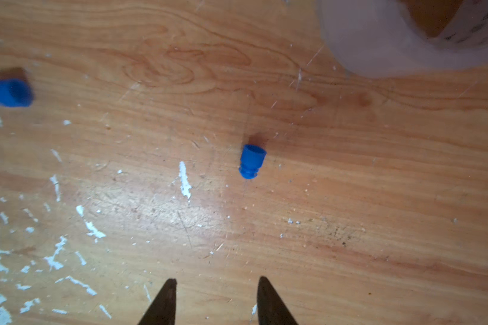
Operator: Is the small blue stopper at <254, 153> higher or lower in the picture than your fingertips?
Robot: Higher
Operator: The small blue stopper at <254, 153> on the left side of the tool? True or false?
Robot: False
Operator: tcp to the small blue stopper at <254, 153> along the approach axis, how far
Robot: Roughly 6.2 centimeters
